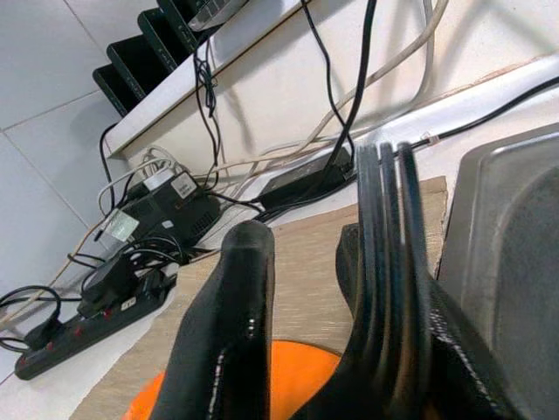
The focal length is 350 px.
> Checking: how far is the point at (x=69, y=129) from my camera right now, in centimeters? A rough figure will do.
around 71 centimeters
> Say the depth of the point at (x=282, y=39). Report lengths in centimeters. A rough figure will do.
around 43 centimeters
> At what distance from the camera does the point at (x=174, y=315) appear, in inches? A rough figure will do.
around 16 inches
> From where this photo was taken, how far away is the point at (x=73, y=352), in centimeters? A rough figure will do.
around 49 centimeters
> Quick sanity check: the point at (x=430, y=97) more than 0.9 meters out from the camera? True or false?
false
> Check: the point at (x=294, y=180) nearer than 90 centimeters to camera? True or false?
true
